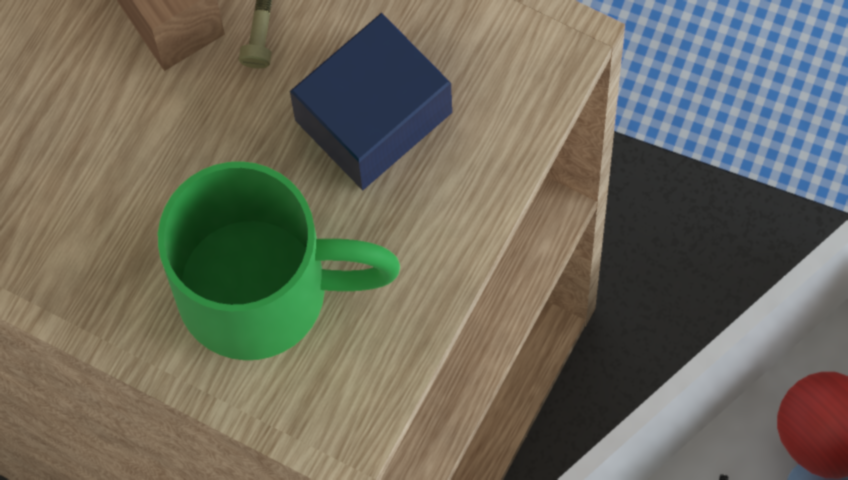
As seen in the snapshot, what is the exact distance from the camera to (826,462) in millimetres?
1829

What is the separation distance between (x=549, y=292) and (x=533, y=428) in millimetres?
242

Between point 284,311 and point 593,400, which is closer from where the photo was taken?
point 284,311

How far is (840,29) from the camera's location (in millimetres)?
2737

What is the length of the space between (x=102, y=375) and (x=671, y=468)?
556 mm

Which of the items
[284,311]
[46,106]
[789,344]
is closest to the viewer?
[284,311]

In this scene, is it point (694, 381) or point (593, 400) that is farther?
point (593, 400)

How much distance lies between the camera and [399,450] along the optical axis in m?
1.667

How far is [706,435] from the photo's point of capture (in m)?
1.916

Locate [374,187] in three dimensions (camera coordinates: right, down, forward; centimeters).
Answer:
(-2.3, -2.5, 146.5)

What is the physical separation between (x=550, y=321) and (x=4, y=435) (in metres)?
0.361

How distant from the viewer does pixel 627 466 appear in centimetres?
181.5

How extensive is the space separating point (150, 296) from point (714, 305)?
0.582 m

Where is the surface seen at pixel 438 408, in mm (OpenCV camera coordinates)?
(8, 91, 1673)

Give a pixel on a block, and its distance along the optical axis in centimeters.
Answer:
[372, 101], 143.3 centimeters

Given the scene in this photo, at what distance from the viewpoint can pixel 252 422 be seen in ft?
4.696

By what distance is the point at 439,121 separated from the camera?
1.469 metres

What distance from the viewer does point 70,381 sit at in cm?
150.6
